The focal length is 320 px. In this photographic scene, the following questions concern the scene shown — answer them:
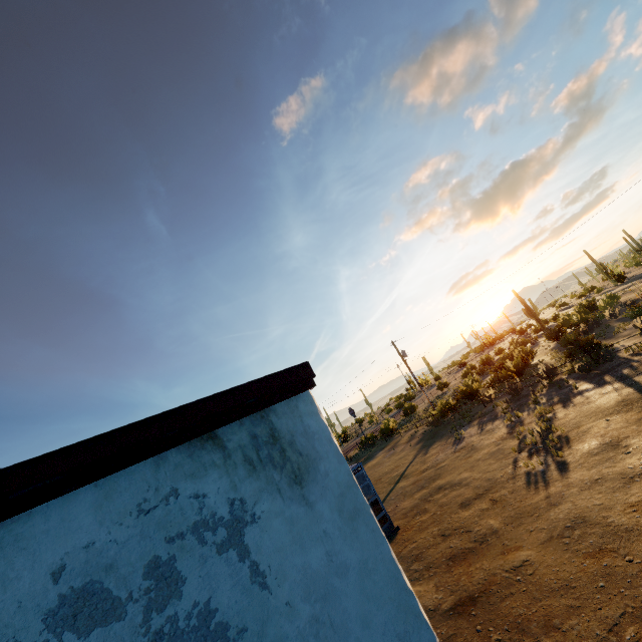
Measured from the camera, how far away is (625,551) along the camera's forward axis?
230 inches

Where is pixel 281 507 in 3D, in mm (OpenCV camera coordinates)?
(-309, 1450, 2502)

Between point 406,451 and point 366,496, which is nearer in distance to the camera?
point 366,496

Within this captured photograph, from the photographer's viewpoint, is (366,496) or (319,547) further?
(366,496)

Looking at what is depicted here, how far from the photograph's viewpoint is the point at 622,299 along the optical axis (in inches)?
1569

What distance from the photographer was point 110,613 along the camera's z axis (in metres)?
1.79

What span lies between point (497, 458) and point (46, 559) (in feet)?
50.8

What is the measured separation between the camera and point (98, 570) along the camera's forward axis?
1.86m

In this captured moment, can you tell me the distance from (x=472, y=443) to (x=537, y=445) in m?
5.12

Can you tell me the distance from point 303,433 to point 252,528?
83 cm

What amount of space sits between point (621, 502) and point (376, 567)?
7.95m

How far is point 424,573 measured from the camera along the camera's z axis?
8625 mm

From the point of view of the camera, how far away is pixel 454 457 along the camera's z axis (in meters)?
16.9

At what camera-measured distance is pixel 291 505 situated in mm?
2545

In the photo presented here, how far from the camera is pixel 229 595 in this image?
207cm

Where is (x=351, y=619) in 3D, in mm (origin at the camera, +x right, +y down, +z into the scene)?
(222, 2166, 2330)

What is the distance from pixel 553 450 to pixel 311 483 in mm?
12530

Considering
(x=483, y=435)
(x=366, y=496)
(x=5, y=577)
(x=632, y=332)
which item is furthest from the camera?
(x=632, y=332)

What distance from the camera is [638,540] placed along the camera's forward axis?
5.93 meters

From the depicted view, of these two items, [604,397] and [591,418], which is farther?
[604,397]

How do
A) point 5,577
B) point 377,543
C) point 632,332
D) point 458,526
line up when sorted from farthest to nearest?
point 632,332
point 458,526
point 377,543
point 5,577

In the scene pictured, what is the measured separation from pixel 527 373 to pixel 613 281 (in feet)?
186

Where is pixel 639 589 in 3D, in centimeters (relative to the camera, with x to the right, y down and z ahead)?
(501, 422, 505)
